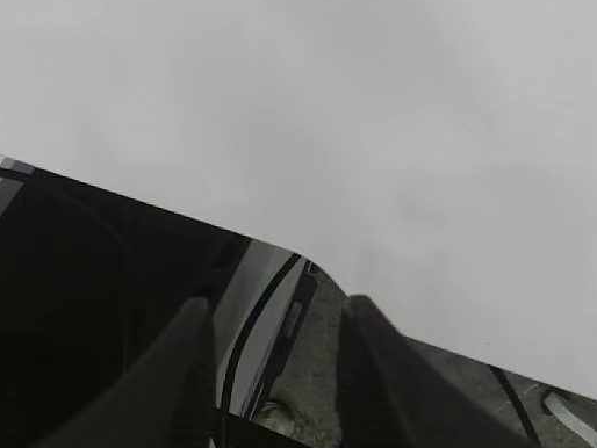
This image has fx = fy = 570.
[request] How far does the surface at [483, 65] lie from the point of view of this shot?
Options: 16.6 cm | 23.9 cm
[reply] 23.9 cm
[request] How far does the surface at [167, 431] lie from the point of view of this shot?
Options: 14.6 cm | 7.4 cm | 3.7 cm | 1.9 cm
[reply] 7.4 cm
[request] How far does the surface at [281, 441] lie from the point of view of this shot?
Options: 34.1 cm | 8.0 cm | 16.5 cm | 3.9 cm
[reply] 34.1 cm
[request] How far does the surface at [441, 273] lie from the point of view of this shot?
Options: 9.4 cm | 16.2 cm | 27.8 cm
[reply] 27.8 cm
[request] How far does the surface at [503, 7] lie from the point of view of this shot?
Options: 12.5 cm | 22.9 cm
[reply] 22.9 cm
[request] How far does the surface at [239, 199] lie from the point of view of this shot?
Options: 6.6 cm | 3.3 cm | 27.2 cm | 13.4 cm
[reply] 27.2 cm
